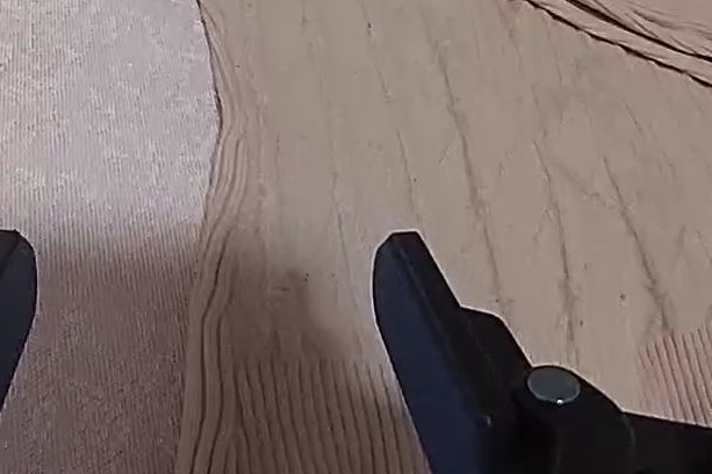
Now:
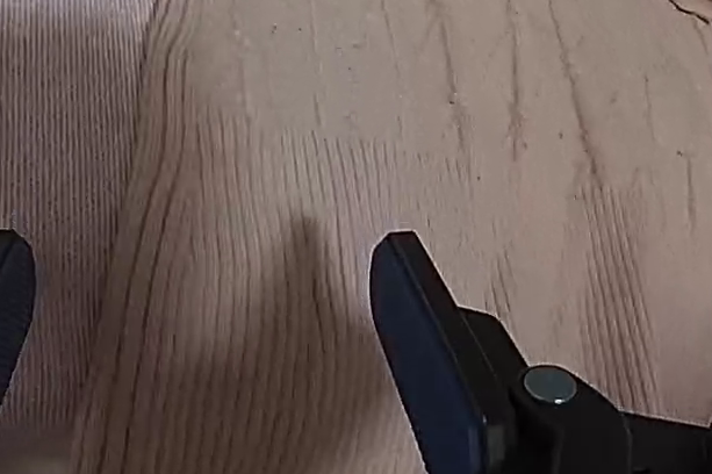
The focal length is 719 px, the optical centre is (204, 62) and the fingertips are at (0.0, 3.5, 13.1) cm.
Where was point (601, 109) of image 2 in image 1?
[668, 253]
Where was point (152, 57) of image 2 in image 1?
[192, 323]
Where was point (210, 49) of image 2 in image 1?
[245, 308]
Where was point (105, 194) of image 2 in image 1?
[159, 444]
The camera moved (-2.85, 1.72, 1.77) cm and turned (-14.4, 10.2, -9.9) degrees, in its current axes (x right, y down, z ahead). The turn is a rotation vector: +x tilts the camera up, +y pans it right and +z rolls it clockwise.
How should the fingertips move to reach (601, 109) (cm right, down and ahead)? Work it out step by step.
In image 1: (668, 253)
Lens distortion: too large to triangulate
Estimated depth ≈ 22.9 cm
Right of the camera ≈ 14.2 cm
Down from the camera ≈ 1.7 cm
Offset = (right, down, depth) - fingertips = (14.2, 1.7, 22.9) - (0.0, 3.5, 13.1) = (14.2, -1.8, 9.8) cm
Between the fingers? no
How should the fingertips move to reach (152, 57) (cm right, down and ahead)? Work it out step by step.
In image 1: (192, 323)
Lens distortion: small
Corrected for the turn = (192, 323) rotated by (14.4, -10.2, 9.9) degrees = (38, 119)
Parallax in x = 38 - 152 = -114 px
Pixels from centre = 38 - 204 = -166 px
Depth = (focal length * move right - pixels from centre * move ahead) / parallax = (719 * (-2.85) - (-166) * 1.77) / (-114) = (-2049.15 - (-293.82)) / (-114) = -1755.33 / (-114) = 15.4 cm
Right of the camera = (x - centre x) * depth / focal length = (152 - 204) * 15.4 / 719 = -1.1 cm
Down from the camera = (y - centre y) * depth / focal length = (57 - 62) * 15.4 / 719 = -0.1 cm
Offset = (right, down, depth) - fingertips = (-1.1, -0.1, 15.4) - (0.0, 3.5, 13.1) = (-1.1, -3.6, 2.3) cm
Between the fingers? no
